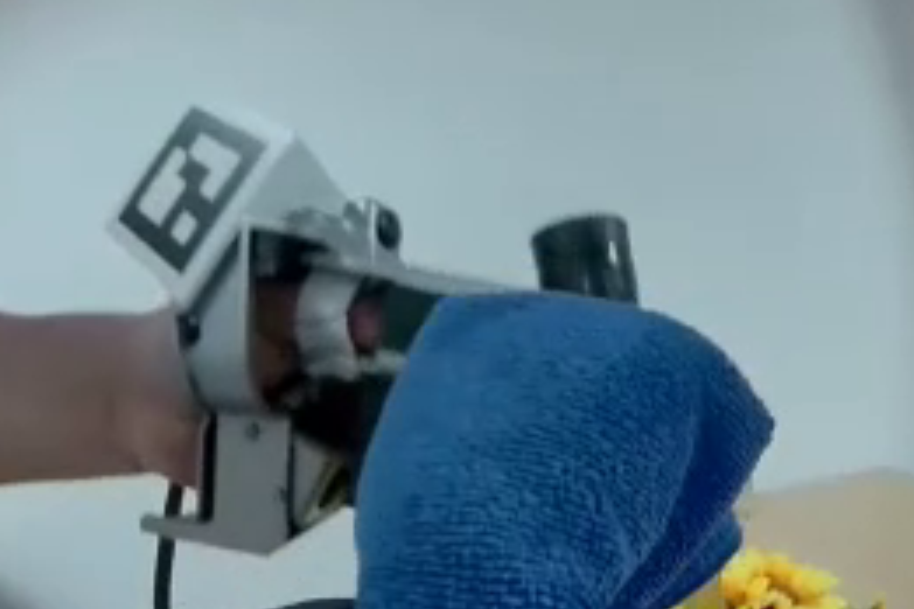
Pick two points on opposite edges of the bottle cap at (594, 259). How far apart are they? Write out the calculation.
Real size ≈ 3.2 cm
Endpoints: (537, 266), (631, 255)
Size in pixels = sqrt((631 - 537)^2 + (266 - 255)^2) = 95 px
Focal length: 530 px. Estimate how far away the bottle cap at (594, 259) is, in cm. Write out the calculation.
Distance from the camera = focal length * real size / size in pixels = 530 * 3.2 / 95 = 17.9 cm
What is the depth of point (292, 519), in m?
0.165
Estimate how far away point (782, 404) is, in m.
0.969
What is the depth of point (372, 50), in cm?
92.8
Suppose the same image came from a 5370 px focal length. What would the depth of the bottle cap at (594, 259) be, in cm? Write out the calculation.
Distance from the camera = focal length * real size / size in pixels = 5370 * 3.2 / 95 = 180.9 cm
